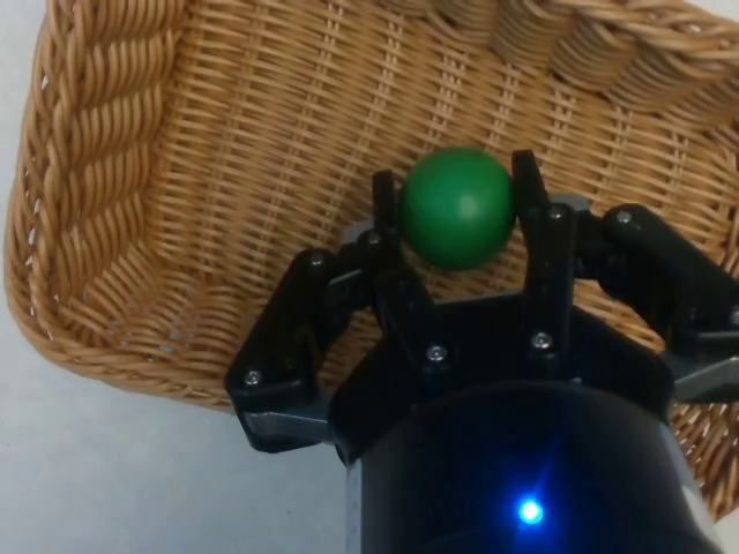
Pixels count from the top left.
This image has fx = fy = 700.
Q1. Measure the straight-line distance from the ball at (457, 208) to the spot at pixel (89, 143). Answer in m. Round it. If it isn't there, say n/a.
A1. around 0.13 m

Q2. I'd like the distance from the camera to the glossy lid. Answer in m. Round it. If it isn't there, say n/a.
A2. n/a

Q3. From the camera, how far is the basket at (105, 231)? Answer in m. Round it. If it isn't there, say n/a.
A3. around 0.27 m

